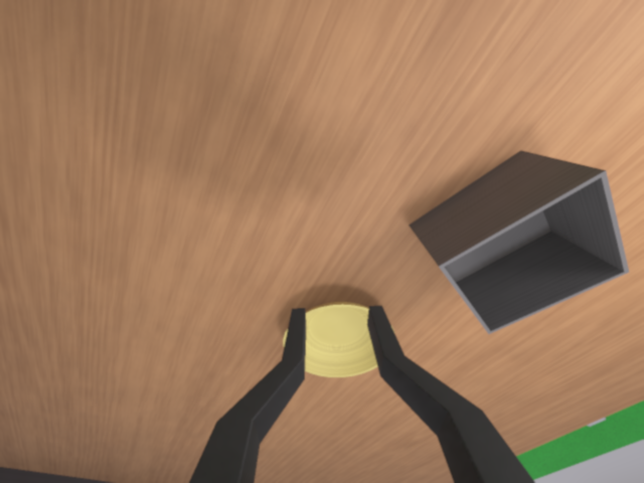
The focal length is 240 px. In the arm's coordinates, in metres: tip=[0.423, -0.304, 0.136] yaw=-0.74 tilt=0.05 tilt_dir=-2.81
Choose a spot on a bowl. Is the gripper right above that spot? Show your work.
Bowl: pixel (338, 340)
Spot straight below the gripper: (328, 220)
Error right in the picture ≈ 0.012 m
Error up in the picture ≈ -0.178 m
Picture right, in the arm's axes = (cos(yaw), sin(yaw)) = (cos(-0.74), sin(-0.74)) = (0.738, -0.674)
Picture up, in the arm's axes = (-sin(yaw), cos(yaw)) = (0.674, 0.738)
Move = error right * picture right + error up * picture up = 0.012 * (0.738, -0.674) + (-0.178) * (0.674, 0.738) = (-0.111, -0.139) m
New position = tip + move = (0.423, -0.304) + (-0.111, -0.139) = (0.312, -0.443) m
Length of the move = sqrt((-0.111)^2 + (-0.139)^2) = 0.178 m
Lined up (within 0.02 m)? 0.178 >= 0.02, so no
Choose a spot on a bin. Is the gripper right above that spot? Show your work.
Bin: pixel (531, 250)
Spot straight below the gripper: (328, 220)
Error right in the picture ≈ 0.206 m
Error up in the picture ≈ -0.031 m
Picture right, in the arm's axes = (cos(yaw), sin(yaw)) = (cos(-0.74), sin(-0.74)) = (0.738, -0.674)
Picture up, in the arm's axes = (-sin(yaw), cos(yaw)) = (0.674, 0.738)
Move = error right * picture right + error up * picture up = 0.206 * (0.738, -0.674) + (-0.031) * (0.674, 0.738) = (0.131, -0.162) m
New position = tip + move = (0.423, -0.304) + (0.131, -0.162) = (0.554, -0.466) m
Length of the move = sqrt(0.131^2 + (-0.162)^2) = 0.208 m
Lined up (within 0.02 m)? 0.208 >= 0.02, so no
